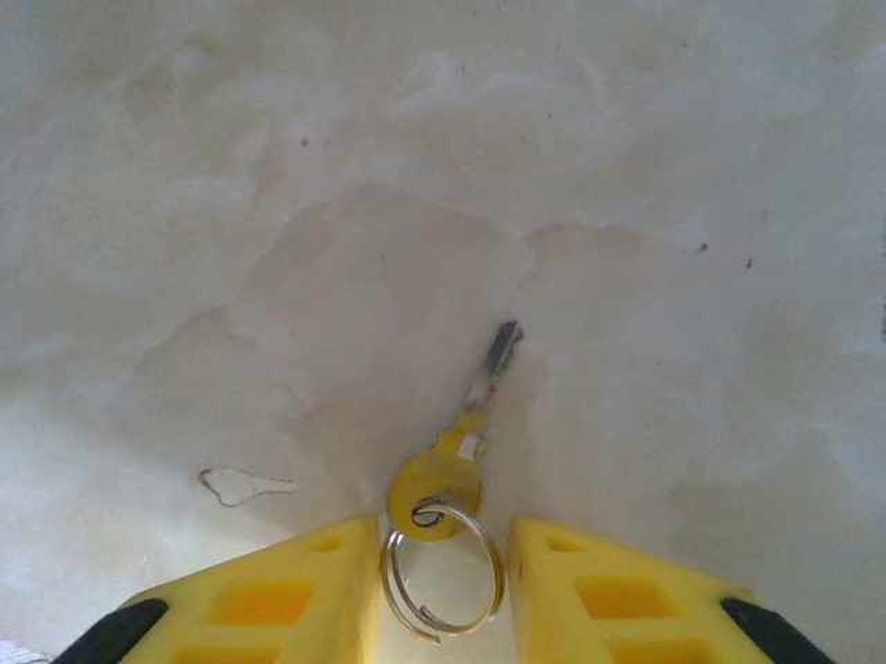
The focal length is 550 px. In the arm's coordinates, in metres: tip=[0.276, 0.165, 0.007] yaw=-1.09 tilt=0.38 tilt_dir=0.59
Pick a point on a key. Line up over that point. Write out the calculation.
Key: pixel (457, 464)
Where the gripper would land: (446, 543)
Gap right in the image: about 0.002 m
Gap up in the image: about 0.014 m
Image right, in the arm's axes = (cos(yaw), sin(yaw)) = (cos(-1.09), sin(-1.09)) = (0.462, -0.887)
Image up, in the arm's axes = (-sin(yaw), cos(yaw)) = (0.887, 0.462)
Move = gap right * image right + gap up * image up = 0.002 * (0.462, -0.887) + 0.014 * (0.887, 0.462) = (0.013, 0.005) m
Goal = tip + move = (0.276, 0.165) + (0.013, 0.005) = (0.289, 0.170) m
Distance to move = sqrt(0.013^2 + 0.005^2) = 0.014 m
Lined up to begin with (within 0.02 m)? 0.014 < 0.02, so yes
